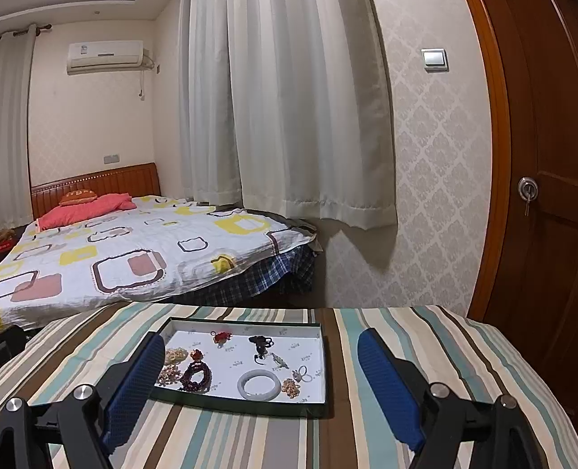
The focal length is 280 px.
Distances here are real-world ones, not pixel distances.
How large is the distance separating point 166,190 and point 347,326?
258.5cm

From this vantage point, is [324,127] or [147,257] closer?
[147,257]

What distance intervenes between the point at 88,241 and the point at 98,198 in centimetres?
118.4

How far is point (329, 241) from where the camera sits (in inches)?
48.20

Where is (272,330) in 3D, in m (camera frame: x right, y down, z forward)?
(-0.033, 0.198, 0.544)

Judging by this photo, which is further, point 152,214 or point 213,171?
point 152,214

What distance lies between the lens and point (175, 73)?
208.4 centimetres

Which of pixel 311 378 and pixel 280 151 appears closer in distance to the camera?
pixel 311 378

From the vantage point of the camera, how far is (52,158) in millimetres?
1889

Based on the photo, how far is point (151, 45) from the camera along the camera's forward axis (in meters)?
2.333

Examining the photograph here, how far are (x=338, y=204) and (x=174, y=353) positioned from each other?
82.8 cm

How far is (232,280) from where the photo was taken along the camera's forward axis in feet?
3.415

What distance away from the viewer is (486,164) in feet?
2.232

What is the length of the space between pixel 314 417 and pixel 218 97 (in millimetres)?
1558

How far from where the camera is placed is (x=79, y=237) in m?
1.187

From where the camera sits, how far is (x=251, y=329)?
1.789 feet

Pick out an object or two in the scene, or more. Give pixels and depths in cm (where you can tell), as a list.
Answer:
- wooden door (560,179)
- pale jade bangle (258,384)
- dark beaded bracelet (196,376)
- red charm (220,336): 53.9 cm

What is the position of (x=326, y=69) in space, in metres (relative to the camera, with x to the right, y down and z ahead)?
(0.158, -0.636, 0.915)
